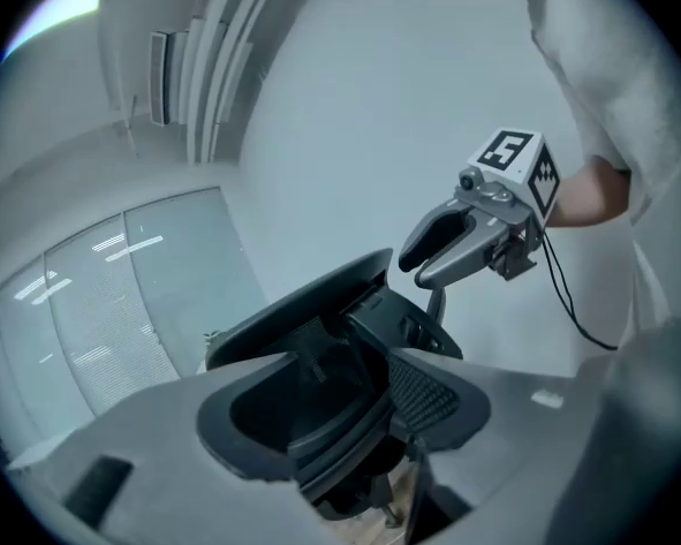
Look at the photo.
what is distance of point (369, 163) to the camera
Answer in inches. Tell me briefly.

30.5 inches, roughly.

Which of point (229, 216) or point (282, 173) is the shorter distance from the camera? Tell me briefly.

Should be point (282, 173).

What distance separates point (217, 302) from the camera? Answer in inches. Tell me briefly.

Its depth is about 61.3 inches.

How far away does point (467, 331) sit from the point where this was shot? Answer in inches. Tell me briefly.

It's 29.1 inches away.

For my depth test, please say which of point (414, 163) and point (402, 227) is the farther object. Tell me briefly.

Point (402, 227) is the more distant one.

